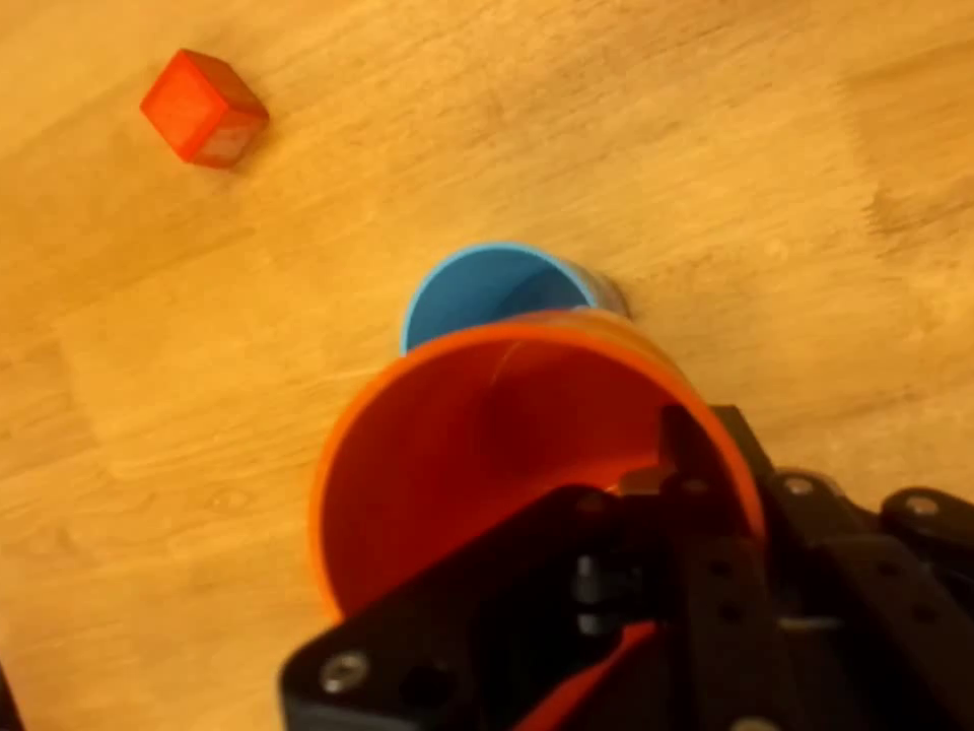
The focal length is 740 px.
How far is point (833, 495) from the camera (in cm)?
12.6
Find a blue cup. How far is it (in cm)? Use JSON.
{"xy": [500, 280], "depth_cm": 29.8}
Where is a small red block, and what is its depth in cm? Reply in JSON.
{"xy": [202, 108], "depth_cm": 33.6}
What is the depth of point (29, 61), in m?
0.40
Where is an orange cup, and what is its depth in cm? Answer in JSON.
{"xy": [508, 414], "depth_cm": 20.0}
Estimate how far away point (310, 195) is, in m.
0.36
